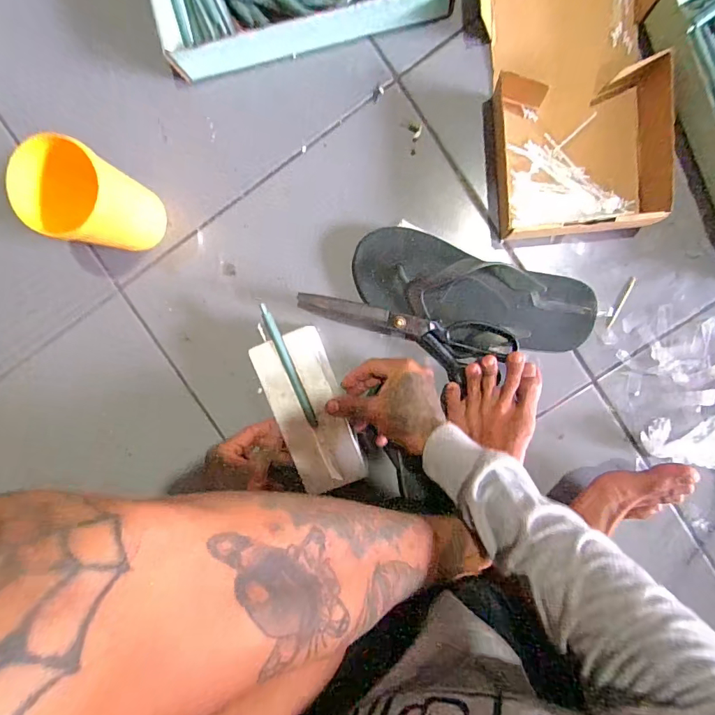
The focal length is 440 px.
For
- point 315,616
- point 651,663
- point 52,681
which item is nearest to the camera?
point 52,681

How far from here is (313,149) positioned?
0.508 metres

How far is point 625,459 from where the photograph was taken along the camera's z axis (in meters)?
0.472

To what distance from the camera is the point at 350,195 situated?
0.505m

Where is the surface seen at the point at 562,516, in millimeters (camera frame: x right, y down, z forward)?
(159, 123, 326)

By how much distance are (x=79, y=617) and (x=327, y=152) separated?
489 millimetres

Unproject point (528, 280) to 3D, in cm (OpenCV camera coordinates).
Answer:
(18.6, -8.3, 46.6)

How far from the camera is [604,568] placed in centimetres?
29.0

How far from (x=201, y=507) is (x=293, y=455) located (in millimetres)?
308

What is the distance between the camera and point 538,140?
47.3 centimetres

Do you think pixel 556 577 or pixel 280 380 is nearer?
pixel 556 577

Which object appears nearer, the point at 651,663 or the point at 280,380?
the point at 651,663

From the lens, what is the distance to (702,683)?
0.755 feet

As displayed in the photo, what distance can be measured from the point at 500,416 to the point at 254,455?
26.8cm

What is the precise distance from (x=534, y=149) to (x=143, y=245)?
44.4 centimetres

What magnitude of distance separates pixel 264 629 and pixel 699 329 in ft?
1.684

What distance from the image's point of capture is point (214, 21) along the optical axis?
49.4cm

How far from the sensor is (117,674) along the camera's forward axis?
0.125m

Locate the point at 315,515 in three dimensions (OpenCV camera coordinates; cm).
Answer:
(-2.2, 8.6, 23.8)

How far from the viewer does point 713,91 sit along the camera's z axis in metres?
0.434

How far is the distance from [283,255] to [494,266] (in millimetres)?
242

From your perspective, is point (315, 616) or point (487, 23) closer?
point (315, 616)

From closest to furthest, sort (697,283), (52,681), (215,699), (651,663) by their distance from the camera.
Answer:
1. (52,681)
2. (215,699)
3. (651,663)
4. (697,283)
